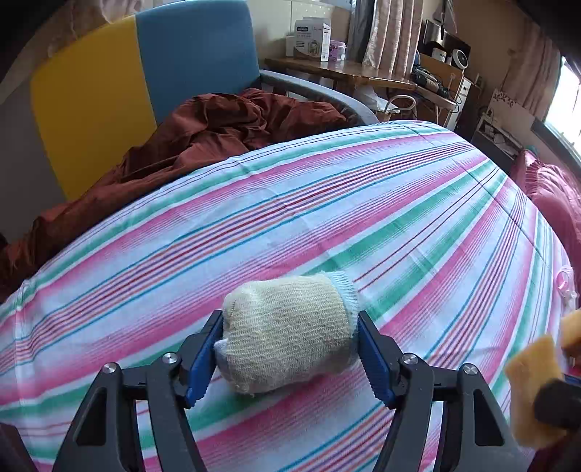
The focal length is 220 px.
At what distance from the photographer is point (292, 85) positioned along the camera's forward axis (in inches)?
19.79

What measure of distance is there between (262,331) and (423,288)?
136 millimetres

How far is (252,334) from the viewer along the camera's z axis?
0.294ft

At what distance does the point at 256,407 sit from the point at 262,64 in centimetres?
118.0

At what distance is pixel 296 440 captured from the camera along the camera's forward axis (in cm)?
9.5

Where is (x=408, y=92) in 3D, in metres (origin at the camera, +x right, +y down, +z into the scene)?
(0.555, -0.751, 0.723)

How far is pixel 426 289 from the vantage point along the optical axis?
6.07 inches

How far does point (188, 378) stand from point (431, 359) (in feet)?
0.501

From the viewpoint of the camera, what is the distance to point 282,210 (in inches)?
7.54

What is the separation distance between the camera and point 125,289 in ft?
0.459

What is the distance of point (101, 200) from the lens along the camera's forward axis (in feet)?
0.603

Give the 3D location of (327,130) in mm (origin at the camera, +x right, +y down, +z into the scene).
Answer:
(77, -247, 393)

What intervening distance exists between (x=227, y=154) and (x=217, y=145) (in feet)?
0.103

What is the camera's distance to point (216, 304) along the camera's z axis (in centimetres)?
14.1

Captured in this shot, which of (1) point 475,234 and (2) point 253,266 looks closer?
(2) point 253,266

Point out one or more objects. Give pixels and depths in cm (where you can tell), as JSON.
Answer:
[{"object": "rolled cream knitted sock", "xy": [287, 334], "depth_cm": 9.3}, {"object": "pink pillow", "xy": [559, 196]}, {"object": "striped bedspread", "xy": [327, 203], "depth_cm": 20.0}, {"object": "wooden desk", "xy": [345, 71], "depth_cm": 56.8}, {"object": "crumpled rust-red cloth", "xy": [218, 134], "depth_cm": 32.8}]

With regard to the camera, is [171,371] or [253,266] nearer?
[171,371]

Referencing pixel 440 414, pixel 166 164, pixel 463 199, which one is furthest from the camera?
pixel 166 164
